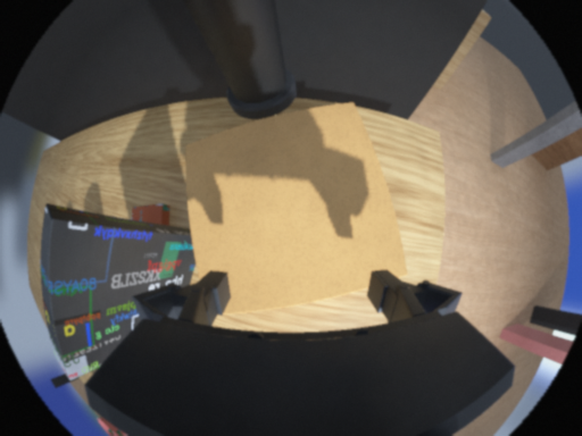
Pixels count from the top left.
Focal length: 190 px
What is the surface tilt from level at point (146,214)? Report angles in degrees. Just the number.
0
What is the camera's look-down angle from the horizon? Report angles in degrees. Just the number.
81
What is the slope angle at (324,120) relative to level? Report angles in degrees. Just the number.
0
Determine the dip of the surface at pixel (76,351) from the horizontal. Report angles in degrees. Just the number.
90
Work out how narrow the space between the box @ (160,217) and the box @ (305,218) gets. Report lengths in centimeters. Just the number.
5.4
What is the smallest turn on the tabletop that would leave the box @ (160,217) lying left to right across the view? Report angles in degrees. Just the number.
2
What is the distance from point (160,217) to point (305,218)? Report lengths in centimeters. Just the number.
16.9
